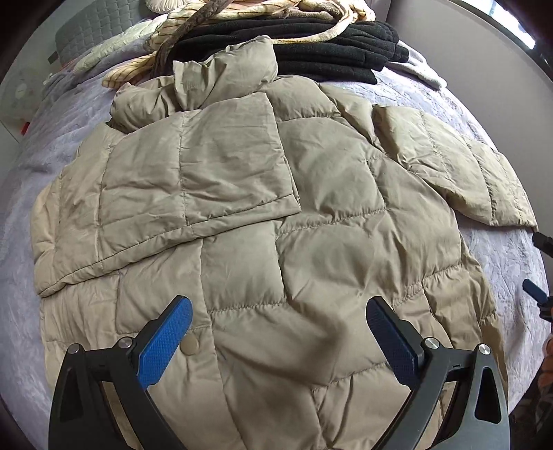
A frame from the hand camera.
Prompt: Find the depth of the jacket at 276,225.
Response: 16.0 cm.

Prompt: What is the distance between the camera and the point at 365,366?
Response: 10.8 cm.

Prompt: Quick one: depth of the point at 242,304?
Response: 13.8 cm.

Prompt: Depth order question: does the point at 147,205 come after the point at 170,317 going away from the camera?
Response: Yes.

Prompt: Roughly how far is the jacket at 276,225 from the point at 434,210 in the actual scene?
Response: 15.0 cm.

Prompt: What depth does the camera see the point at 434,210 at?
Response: 16.1 cm.

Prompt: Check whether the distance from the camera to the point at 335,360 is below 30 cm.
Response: Yes.

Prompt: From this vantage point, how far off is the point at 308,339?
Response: 11.9 cm.

